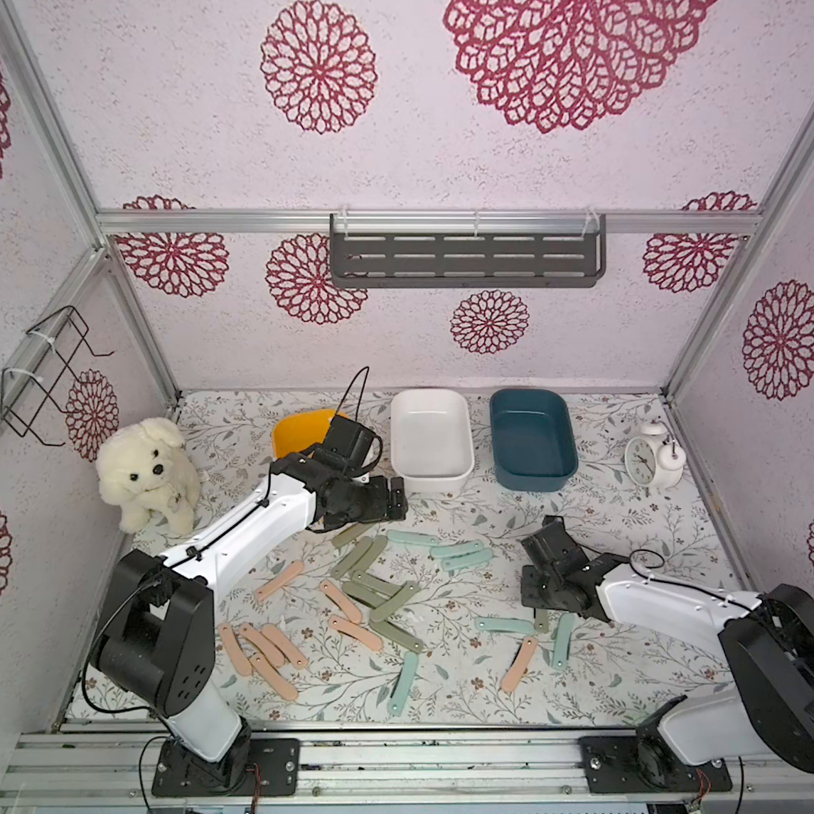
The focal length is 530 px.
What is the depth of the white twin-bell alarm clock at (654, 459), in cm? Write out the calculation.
Opposite edges: (632, 437), (676, 481)
Actual size ≈ 11.7 cm
Size in the image = √((676 − 632)² + (481 − 437)²) = 62 px
Depth = focal length × actual size ÷ size in the image = 530 × 11.7 ÷ 62 = 100.0 cm
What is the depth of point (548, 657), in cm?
86.0
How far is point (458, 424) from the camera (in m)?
1.162
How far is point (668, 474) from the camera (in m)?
0.989
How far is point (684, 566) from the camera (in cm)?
95.7
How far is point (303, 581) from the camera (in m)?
0.943
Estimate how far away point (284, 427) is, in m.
1.089
